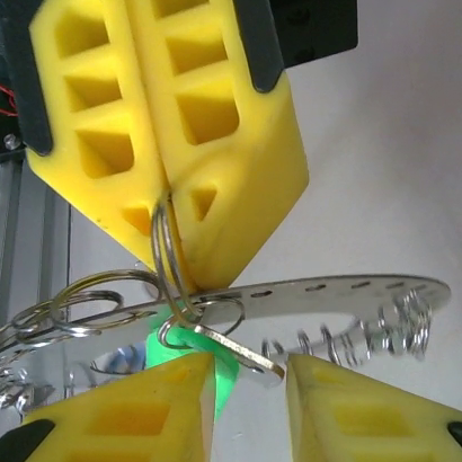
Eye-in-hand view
end effector aim correction toward the green-headed key at (183, 338): left: 0.015 m, up: 0.006 m
